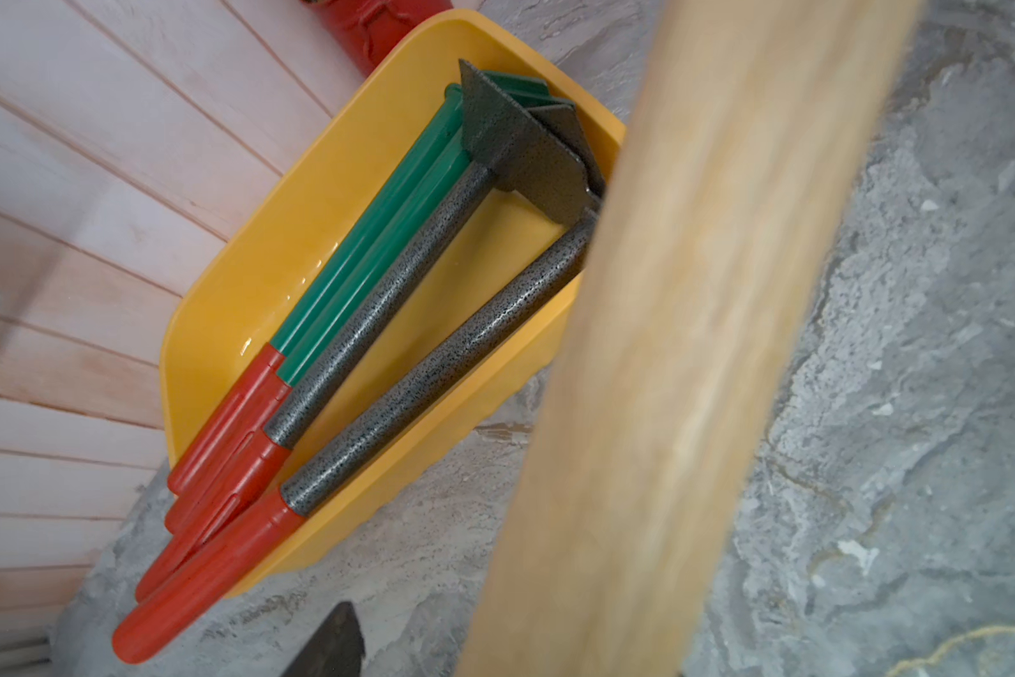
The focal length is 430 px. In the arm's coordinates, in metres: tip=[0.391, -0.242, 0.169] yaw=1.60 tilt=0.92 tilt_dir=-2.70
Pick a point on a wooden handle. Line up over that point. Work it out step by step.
Wooden handle: pixel (588, 667)
Spot straight below the gripper: (617, 568)
Error right in the picture ≈ 0.035 m (measured parallel to the ground, though from here the point appears left of the landing spot)
Error up in the picture ≈ 0.002 m
Picture right, in the arm's axes = (cos(yaw), sin(yaw)) = (cos(1.60), sin(1.60)) = (-0.029, 1.000)
Picture up, in the arm's axes = (-sin(yaw), cos(yaw)) = (-1.000, -0.029)
Move = error right × picture right + error up × picture up = 0.035 × (-0.029, 1.000) + 0.002 × (-1.000, -0.029) = (-0.003, 0.035) m
Target = tip + move = (0.391, -0.242) + (-0.003, 0.035) = (0.388, -0.207) m
Distance to move = √((-0.003)² + 0.035²) = 0.035 m
Lined up to begin with (within 0.02 m)? 0.035 ≥ 0.02, so no
